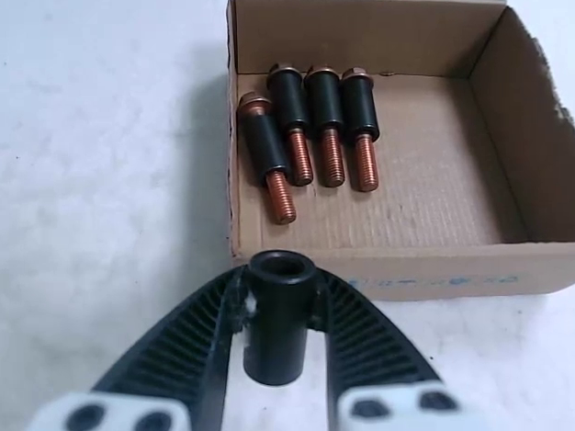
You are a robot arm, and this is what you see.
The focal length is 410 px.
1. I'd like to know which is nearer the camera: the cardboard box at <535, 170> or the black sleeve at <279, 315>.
black sleeve
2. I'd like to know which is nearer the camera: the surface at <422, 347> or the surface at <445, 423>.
surface at <445, 423>
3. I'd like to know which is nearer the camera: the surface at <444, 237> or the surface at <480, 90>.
surface at <444, 237>
